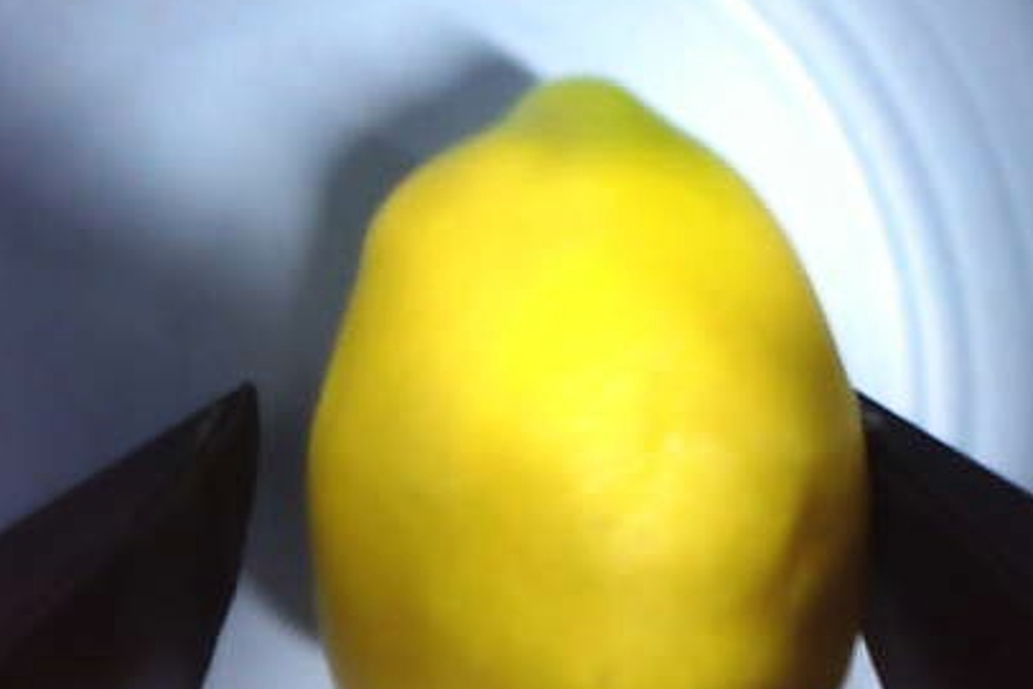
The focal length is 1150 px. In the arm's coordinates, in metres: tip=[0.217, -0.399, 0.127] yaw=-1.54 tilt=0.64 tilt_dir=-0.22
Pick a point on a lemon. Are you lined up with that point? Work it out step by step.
Lemon: at (586, 474)
Going straight down, the gripper lands at: (540, 423)
Error right in the picture: about -0.004 m
Error up in the picture: about -0.007 m
Picture right, in the arm's axes = (cos(yaw), sin(yaw)) = (cos(-1.54), sin(-1.54)) = (0.031, -1.000)
Picture up, in the arm's axes = (-sin(yaw), cos(yaw)) = (1.000, 0.031)
Move = error right * picture right + error up * picture up = -0.004 * (0.031, -1.000) + (-0.007) * (1.000, 0.031) = (-0.007, 0.004) m
Goal = tip + move = (0.217, -0.399) + (-0.007, 0.004) = (0.210, -0.395) m
Distance to move = sqrt((-0.007)^2 + 0.004^2) = 0.008 m
Lined up (within 0.02 m)? 0.008 < 0.02, so yes
